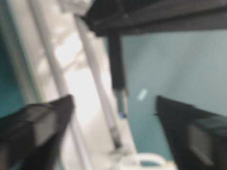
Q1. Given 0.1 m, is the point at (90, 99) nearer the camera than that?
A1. No.

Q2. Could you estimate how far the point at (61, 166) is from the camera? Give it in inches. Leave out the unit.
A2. 7.8

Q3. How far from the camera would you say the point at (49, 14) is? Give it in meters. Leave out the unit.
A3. 0.197

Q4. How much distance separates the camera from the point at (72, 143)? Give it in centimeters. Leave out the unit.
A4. 19.9

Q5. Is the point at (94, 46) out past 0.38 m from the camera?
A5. No.

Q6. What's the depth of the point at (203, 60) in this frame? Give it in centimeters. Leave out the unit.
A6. 35.0

